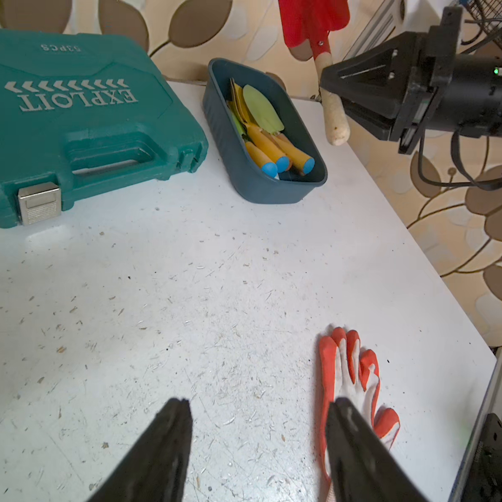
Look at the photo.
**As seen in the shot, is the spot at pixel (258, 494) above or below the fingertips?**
below

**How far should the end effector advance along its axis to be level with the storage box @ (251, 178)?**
337 millimetres

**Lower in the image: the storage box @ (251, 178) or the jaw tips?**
the jaw tips

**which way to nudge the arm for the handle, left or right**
right

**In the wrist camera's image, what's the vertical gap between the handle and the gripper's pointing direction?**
73 millimetres up

